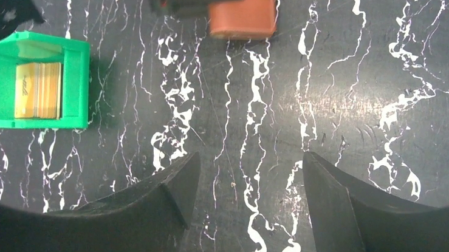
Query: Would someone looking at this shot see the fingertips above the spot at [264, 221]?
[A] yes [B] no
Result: [A]
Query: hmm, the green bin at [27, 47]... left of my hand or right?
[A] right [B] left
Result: [B]
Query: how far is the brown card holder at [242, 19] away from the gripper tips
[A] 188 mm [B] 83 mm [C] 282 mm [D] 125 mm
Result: [A]
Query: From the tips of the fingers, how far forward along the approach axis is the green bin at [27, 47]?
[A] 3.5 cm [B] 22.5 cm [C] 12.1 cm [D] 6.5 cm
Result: [B]
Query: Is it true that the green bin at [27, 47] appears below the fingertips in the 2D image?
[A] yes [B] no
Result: [B]
